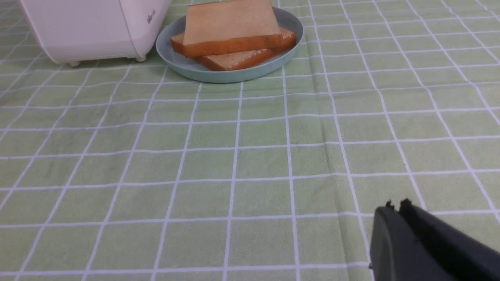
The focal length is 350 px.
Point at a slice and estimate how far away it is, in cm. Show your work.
Pixel: (231, 26)
Edge pixels: (185, 31), (277, 21)
Size in the image = sqrt((277 - 185)**2 + (31 - 21)**2) = 93 px
Actual size ~ 11.5 cm
Distance = focal length * actual size / size in the image = 350 * 11.5 / 93 = 43.3 cm
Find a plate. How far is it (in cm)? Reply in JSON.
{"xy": [183, 64], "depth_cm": 43.7}
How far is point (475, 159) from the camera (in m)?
0.293
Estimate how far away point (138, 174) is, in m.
0.310
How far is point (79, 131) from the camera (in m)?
0.363
